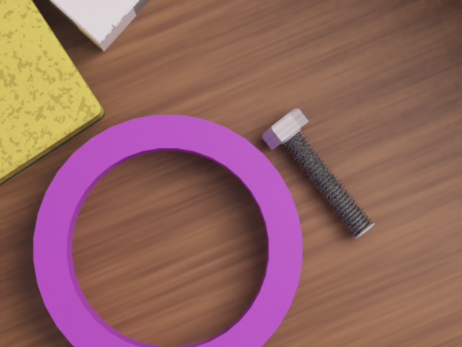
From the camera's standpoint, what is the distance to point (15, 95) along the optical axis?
2.143 feet

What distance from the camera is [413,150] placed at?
0.682 meters

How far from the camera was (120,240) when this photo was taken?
26.77 inches

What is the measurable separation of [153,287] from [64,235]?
1.78 inches

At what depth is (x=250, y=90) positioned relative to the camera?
0.682 m

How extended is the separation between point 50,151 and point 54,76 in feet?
0.118

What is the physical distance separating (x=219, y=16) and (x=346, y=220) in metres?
0.093

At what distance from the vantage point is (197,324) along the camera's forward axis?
2.229 feet

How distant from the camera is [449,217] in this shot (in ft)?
2.236

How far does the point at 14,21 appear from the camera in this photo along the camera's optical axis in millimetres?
654

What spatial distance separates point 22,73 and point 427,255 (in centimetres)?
17.1

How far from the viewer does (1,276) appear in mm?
679

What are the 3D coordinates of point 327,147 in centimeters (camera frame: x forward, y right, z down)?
(68.2, 3.8, -1.0)

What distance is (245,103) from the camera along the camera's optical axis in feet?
2.238

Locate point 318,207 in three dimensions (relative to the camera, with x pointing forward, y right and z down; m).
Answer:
(0.681, 0.034, 0.013)

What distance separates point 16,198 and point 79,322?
5.9 centimetres

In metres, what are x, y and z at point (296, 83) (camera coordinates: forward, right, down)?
(0.682, 0.025, -0.035)

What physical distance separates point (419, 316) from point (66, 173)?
148mm
